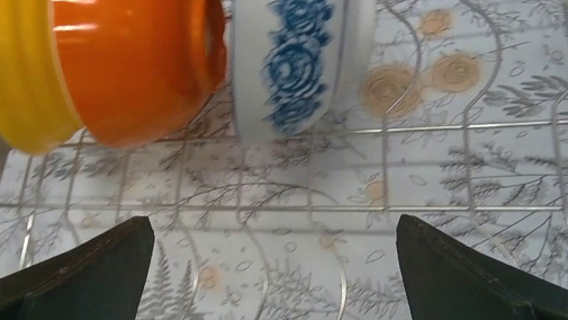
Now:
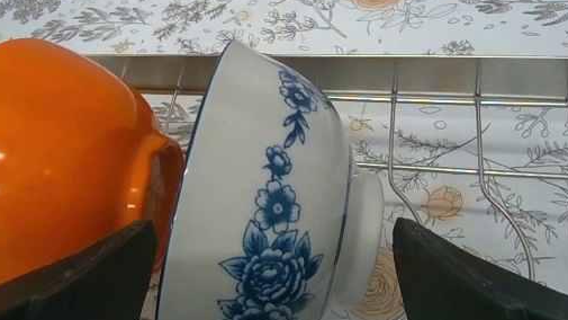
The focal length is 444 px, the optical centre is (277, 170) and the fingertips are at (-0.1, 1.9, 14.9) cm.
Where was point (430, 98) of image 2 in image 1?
out of view
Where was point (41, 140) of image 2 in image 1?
out of view
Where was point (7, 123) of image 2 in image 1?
out of view
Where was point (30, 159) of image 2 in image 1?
[118, 3]
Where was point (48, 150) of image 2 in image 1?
out of view
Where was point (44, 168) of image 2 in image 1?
[128, 9]
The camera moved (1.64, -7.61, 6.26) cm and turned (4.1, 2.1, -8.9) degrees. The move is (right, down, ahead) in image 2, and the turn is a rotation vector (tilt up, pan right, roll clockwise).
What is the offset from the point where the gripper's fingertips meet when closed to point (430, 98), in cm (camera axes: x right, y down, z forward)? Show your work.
In image 1: out of view, so can't triangulate
Estimated depth ≈ 25.1 cm
Right of the camera = (x - centre x) · depth / focal length = (430 - 277) · 25.1 / 444 = 8.6 cm
Down from the camera = (y - centre y) · depth / focal length = (98 - 170) · 25.1 / 444 = -4.1 cm
Offset = (right, down, depth) - fingertips = (8.6, -4.1, 25.1) - (-0.1, 1.9, 14.9) = (8.7, -6.0, 10.2) cm
Between the fingers? no
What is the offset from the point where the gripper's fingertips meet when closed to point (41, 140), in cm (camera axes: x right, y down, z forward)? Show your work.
In image 1: out of view, so can't triangulate
Estimated depth ≈ 13.4 cm
Right of the camera = (x - centre x) · depth / focal length = (41 - 277) · 13.4 / 444 = -7.1 cm
Down from the camera = (y - centre y) · depth / focal length = (140 - 170) · 13.4 / 444 = -0.9 cm
Offset = (right, down, depth) - fingertips = (-7.1, -0.9, 13.4) - (-0.1, 1.9, 14.9) = (-7.0, -2.8, -1.5) cm
Between the fingers? no
